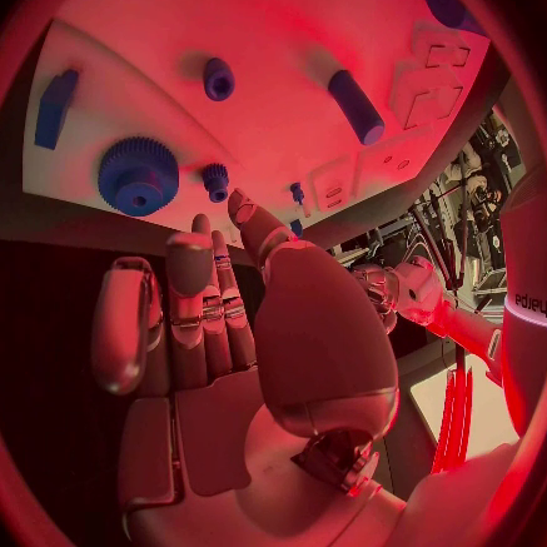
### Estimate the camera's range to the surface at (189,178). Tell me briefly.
The depth at the surface at (189,178) is 121 millimetres.

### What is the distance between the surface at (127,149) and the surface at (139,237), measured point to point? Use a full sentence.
Going straight from the surface at (127,149) to the surface at (139,237) covers 127 millimetres.

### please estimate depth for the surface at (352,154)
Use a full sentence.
Relative to the camera, the surface at (352,154) sits at a depth of 157 millimetres.

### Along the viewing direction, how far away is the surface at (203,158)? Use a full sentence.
The surface at (203,158) lies at roughly 110 millimetres from the camera.

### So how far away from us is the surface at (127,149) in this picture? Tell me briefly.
The depth of the surface at (127,149) is 66 millimetres.

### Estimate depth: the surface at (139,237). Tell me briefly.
The surface at (139,237) sits 164 millimetres from the camera.

